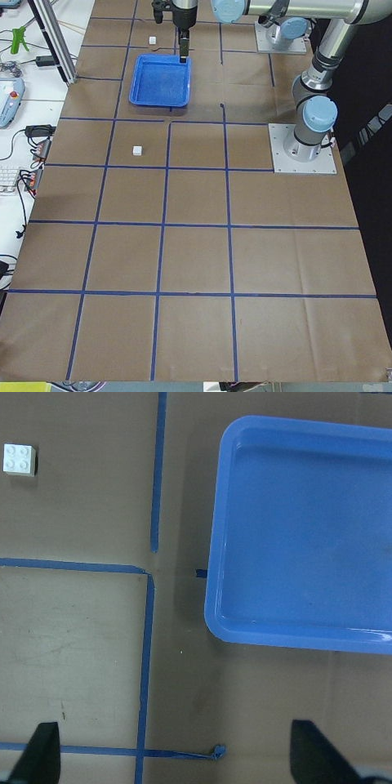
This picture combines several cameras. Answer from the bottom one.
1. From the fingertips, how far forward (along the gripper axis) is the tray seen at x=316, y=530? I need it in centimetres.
32.6 centimetres
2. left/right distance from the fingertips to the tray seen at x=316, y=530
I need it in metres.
Right: 0.197 metres
